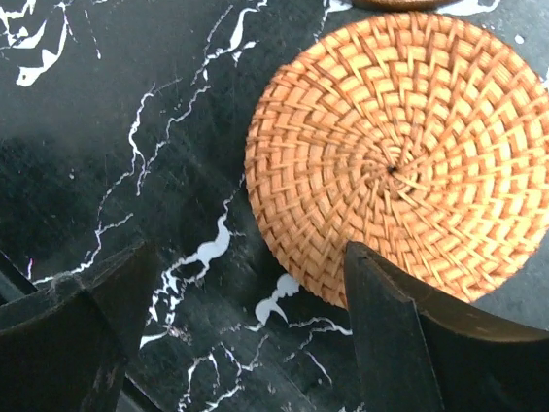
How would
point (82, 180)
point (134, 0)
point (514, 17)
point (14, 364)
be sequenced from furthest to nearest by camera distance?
point (82, 180) → point (134, 0) → point (514, 17) → point (14, 364)

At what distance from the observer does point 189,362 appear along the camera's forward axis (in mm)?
187

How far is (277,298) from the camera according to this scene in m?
0.172

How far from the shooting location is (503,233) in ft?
0.468

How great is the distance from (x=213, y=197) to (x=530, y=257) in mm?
118

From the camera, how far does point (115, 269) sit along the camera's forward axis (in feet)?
0.363

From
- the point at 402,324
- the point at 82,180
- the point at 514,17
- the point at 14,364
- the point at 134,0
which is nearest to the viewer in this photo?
the point at 14,364

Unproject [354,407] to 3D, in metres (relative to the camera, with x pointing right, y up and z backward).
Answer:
(0.033, -0.084, -0.175)

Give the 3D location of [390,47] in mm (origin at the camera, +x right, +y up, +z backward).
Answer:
(38, 53, -139)

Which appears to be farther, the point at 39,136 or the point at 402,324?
the point at 39,136

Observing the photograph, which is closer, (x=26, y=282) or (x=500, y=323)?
(x=500, y=323)

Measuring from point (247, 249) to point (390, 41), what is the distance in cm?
9.3

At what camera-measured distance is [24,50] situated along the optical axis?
0.559 ft

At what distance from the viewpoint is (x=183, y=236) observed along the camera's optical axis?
174mm

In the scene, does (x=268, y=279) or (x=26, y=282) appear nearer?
(x=268, y=279)

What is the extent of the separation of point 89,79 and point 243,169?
0.073m

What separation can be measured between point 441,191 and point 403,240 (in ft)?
0.070

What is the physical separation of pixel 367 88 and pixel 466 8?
41mm

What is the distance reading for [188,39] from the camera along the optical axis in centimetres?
15.7

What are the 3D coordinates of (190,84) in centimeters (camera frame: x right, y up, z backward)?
(-3.2, 4.7, -16.0)

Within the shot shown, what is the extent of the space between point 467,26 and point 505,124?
34 millimetres

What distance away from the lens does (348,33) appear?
5.54 inches

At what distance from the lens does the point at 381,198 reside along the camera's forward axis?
150 mm
